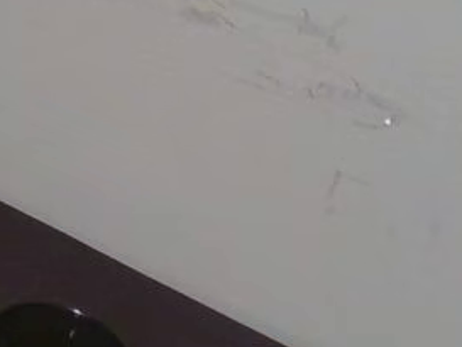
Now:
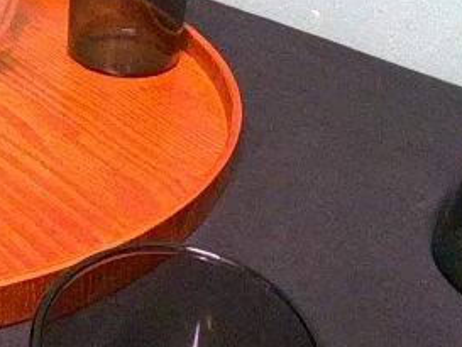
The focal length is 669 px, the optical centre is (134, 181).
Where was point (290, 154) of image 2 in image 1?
out of view
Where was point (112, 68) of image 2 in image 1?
out of view
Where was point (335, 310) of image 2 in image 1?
out of view
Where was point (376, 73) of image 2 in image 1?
out of view
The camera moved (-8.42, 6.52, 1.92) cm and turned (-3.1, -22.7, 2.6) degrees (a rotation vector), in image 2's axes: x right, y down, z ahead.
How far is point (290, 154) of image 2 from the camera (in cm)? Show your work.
Match in image 1: out of view, so can't triangulate
Depth ≈ 33.2 cm
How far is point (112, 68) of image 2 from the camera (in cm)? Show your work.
Match in image 1: out of view, so can't triangulate
Depth ≈ 37.0 cm
